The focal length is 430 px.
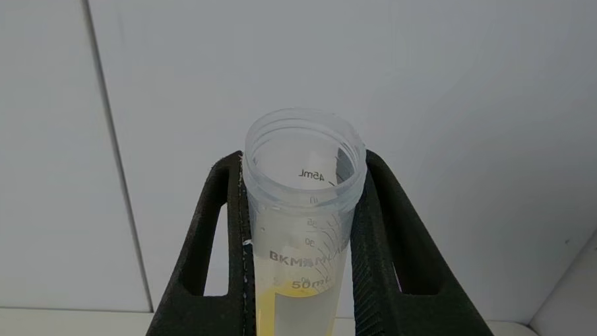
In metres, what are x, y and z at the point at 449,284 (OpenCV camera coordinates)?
(0.029, 0.023, 0.085)

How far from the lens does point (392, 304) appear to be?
8.0cm

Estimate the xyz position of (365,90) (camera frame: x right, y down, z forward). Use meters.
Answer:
(0.044, -0.052, 0.294)

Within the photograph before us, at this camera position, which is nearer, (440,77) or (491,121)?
(440,77)

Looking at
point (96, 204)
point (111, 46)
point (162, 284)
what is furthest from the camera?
point (162, 284)

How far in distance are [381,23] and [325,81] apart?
4.9cm

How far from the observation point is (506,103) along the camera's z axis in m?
0.307

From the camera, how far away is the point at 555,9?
0.891ft

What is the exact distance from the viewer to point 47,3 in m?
0.245

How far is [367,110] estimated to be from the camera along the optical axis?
303 mm

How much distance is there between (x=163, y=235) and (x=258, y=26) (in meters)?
0.199

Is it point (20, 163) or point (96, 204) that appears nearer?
point (20, 163)

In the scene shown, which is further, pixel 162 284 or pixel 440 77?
pixel 162 284

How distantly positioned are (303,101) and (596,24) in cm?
18.3

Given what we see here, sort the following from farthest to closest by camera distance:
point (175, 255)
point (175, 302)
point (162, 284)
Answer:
point (162, 284)
point (175, 255)
point (175, 302)

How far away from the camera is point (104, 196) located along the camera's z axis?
33.4 cm

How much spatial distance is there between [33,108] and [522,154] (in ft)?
1.162

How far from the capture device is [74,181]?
324 millimetres

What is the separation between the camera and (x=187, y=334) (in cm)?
7.3

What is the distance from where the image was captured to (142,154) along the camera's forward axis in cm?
31.3

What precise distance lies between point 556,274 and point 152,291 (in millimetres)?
386

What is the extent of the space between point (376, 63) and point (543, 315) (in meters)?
0.341

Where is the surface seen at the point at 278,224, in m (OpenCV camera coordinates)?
(-0.005, 0.014, 0.106)
